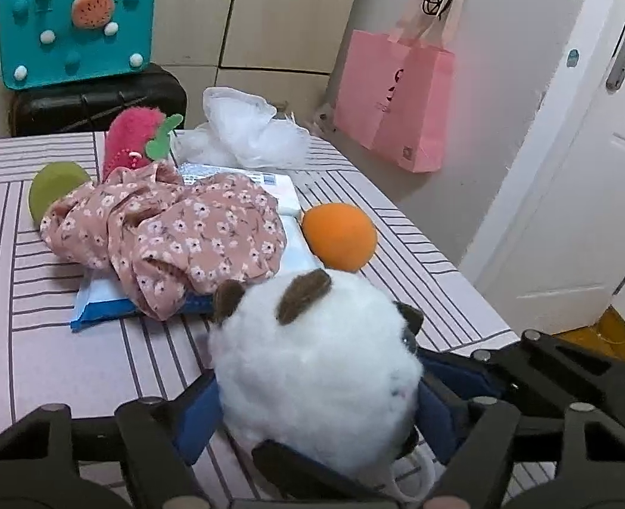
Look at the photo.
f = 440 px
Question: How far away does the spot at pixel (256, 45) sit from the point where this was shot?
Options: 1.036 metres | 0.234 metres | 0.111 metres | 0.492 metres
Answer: 1.036 metres

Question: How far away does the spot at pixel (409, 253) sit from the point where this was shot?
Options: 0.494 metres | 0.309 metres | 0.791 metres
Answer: 0.309 metres

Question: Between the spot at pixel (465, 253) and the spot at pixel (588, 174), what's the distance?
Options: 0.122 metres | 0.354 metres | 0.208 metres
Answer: 0.354 metres

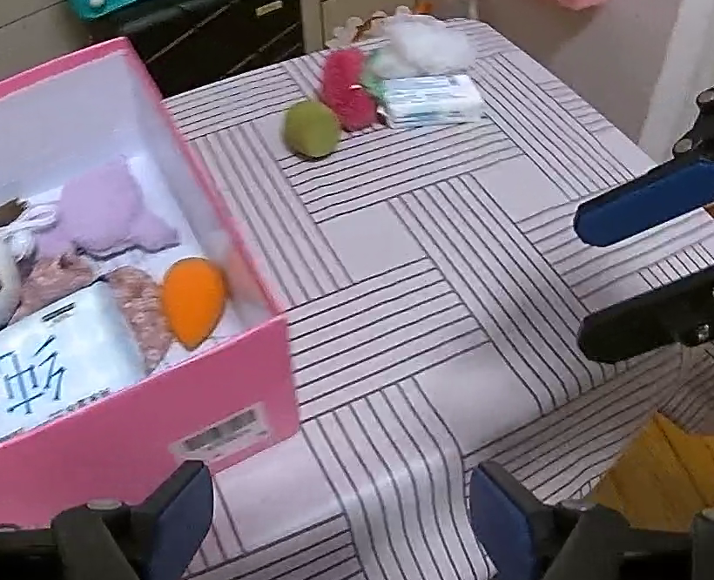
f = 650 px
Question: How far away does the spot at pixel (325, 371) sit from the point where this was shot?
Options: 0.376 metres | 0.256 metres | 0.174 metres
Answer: 0.376 metres

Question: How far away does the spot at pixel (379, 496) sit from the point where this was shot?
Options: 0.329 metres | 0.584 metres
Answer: 0.329 metres

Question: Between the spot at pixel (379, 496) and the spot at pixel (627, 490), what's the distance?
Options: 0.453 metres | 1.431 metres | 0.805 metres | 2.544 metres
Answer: 0.805 metres

